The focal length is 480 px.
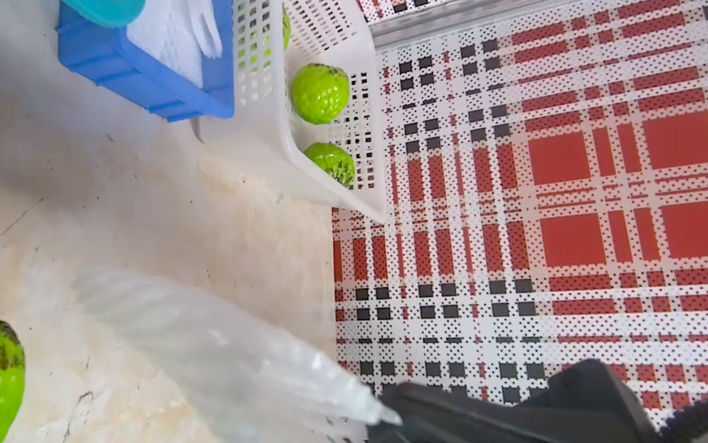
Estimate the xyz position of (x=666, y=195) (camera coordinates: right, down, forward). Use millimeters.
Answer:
(400, -34, 739)

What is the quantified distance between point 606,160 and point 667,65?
147 millimetres

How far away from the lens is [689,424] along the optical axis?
0.587ft

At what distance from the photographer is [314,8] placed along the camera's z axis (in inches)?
23.49

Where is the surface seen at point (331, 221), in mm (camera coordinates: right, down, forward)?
(-41, -1, 769)

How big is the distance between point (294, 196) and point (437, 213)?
282 mm

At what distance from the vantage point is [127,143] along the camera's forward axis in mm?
331

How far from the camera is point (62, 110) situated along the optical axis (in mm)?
274

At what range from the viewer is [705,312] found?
70.5 cm

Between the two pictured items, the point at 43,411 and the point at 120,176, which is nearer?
the point at 43,411

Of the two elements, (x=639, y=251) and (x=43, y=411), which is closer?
(x=43, y=411)

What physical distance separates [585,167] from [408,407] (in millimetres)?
720

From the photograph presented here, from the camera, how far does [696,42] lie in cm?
76.8

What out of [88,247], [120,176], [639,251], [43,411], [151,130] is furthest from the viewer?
[639,251]

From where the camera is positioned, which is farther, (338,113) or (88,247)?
(338,113)

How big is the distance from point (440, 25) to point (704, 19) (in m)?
0.344

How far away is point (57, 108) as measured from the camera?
0.269 meters

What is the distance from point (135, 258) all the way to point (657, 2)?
811 mm

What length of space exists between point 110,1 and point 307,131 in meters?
0.494

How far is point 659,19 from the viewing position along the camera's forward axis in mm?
787

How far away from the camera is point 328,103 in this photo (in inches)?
24.44

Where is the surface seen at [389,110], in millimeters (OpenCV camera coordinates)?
(54, -181, 867)

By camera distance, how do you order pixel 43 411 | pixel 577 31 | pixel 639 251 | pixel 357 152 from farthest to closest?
pixel 577 31
pixel 639 251
pixel 357 152
pixel 43 411
